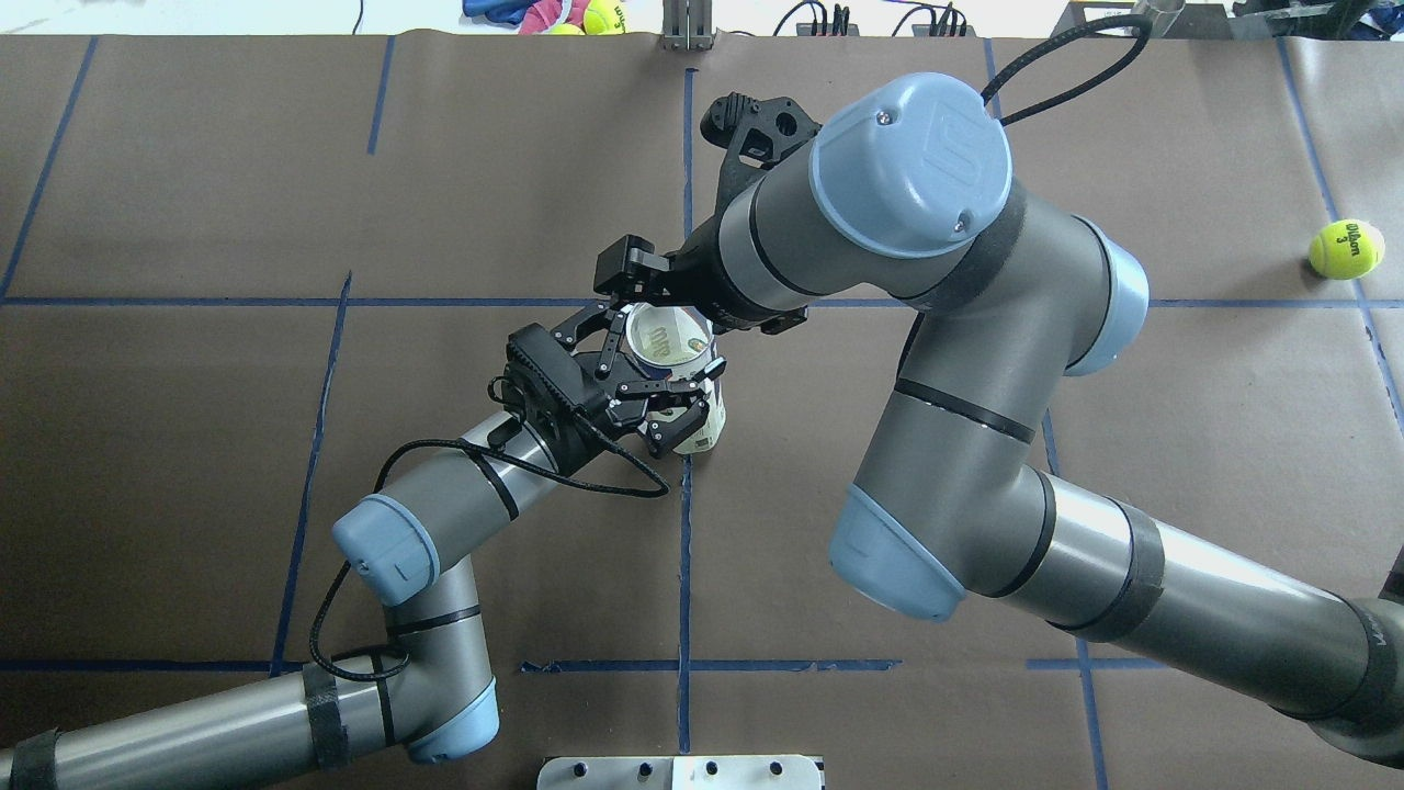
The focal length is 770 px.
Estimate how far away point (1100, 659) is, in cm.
76.1
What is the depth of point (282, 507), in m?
0.813
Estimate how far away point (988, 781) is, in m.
0.723
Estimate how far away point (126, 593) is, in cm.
76.8
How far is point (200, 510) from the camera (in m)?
0.800
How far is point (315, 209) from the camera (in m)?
0.935
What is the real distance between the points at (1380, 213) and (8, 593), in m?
1.588
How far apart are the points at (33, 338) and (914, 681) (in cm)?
102.9
